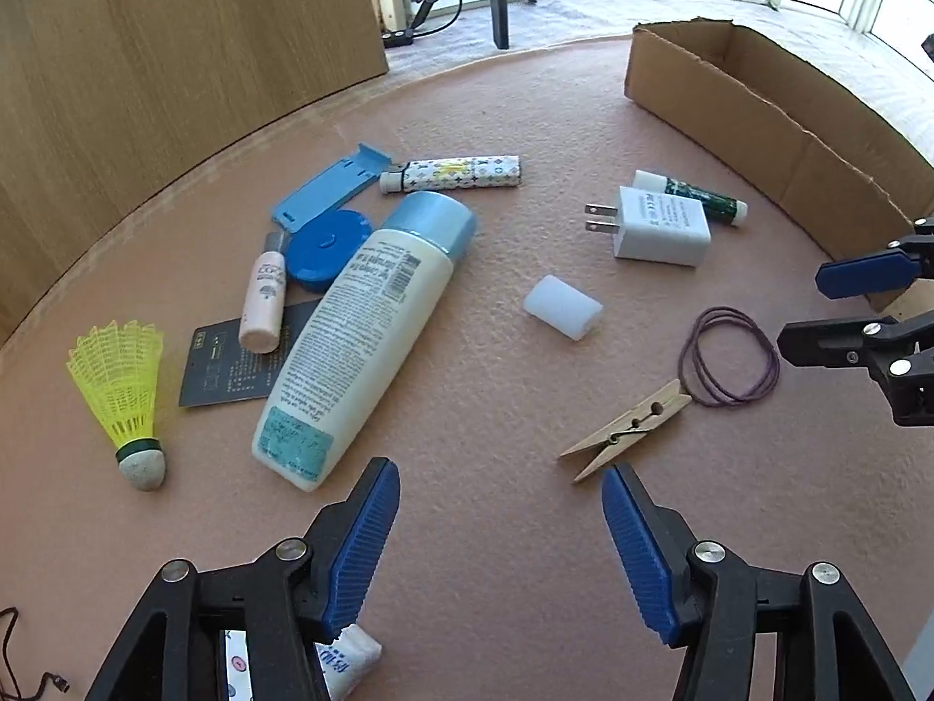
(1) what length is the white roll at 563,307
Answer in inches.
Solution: Around 1.2 inches, longest side.
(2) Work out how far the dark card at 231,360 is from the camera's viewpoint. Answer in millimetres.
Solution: Maybe 184 millimetres.
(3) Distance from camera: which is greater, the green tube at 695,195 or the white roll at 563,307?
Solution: The green tube is farther.
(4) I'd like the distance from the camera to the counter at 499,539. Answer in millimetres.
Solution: Roughly 149 millimetres from the viewpoint.
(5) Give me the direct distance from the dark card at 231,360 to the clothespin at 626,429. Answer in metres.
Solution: approx 0.192 metres
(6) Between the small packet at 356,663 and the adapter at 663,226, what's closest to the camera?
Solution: The small packet is nearer the lens.
